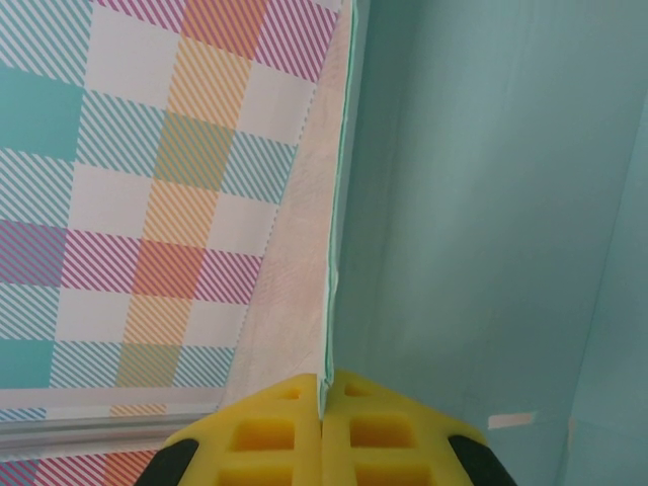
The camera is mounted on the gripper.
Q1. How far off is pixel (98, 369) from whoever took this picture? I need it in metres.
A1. about 0.601 m

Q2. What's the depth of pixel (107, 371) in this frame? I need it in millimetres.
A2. about 609 mm

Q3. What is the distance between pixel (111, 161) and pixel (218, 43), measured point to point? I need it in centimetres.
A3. about 19.3 cm

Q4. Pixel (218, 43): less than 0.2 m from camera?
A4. no

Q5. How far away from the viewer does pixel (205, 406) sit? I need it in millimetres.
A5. about 706 mm

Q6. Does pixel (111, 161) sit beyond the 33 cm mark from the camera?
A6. yes

